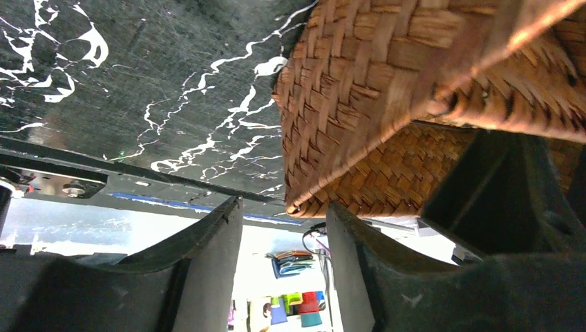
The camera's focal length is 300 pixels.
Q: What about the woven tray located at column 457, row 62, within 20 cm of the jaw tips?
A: Yes.
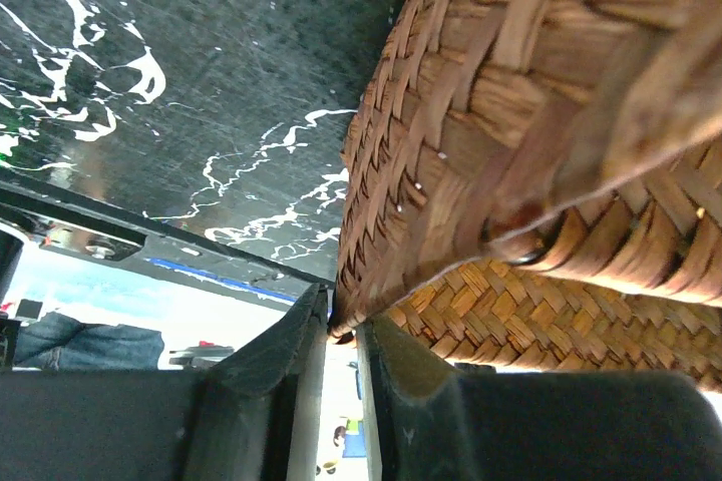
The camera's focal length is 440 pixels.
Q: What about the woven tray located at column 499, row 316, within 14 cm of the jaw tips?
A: Yes.
